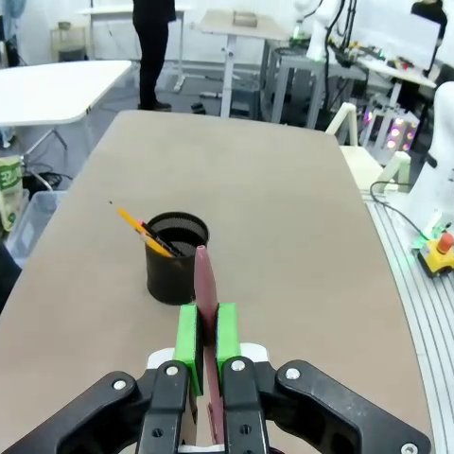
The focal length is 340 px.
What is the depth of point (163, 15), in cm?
219.9
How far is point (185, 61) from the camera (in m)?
3.906
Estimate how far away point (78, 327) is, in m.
0.423
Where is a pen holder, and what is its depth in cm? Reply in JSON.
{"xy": [170, 274], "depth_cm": 42.0}
